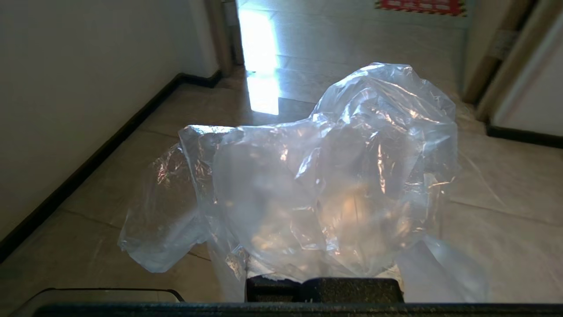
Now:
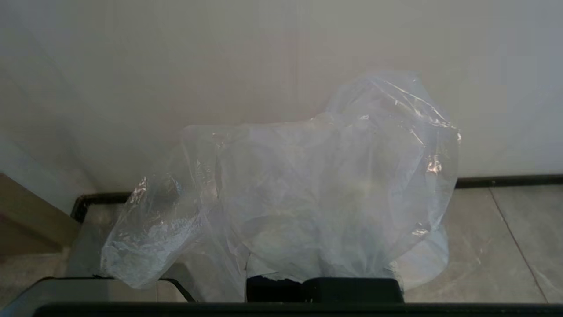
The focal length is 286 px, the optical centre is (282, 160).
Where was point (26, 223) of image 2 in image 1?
out of view
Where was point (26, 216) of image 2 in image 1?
out of view
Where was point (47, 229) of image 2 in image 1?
out of view
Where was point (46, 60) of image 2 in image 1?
out of view
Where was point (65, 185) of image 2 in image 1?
out of view
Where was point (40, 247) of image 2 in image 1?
out of view
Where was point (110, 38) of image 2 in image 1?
out of view
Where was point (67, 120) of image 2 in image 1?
out of view
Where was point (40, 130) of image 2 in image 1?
out of view
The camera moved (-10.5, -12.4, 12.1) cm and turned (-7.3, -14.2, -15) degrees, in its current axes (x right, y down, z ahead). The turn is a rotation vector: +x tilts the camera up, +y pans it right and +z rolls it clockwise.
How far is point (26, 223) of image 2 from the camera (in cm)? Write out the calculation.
Same point in image 1: out of view, so can't triangulate
Estimated depth ~ 65.8 cm
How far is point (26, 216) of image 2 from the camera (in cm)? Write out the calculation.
Same point in image 1: out of view, so can't triangulate
Estimated depth ~ 66.3 cm
